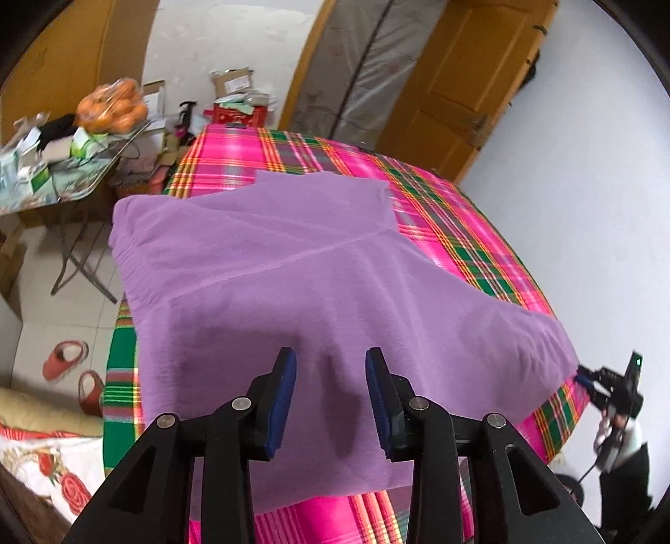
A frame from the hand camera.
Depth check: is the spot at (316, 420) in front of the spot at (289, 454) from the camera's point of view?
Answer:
no
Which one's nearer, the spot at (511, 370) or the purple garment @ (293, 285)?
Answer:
the purple garment @ (293, 285)
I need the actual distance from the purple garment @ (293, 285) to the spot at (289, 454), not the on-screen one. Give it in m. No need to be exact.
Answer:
~0.13m
